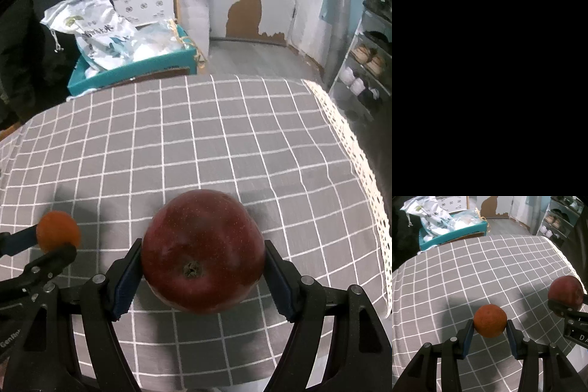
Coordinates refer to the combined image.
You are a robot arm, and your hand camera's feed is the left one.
3D dist the dark red apple near x=203, y=252 to the orange near x=58, y=231 (cm) ... 13
the orange near x=58, y=231 camera range (cm) ... 12
the spot at pixel x=317, y=85/the spot at pixel x=338, y=98 closer to camera ... spot at pixel x=317, y=85
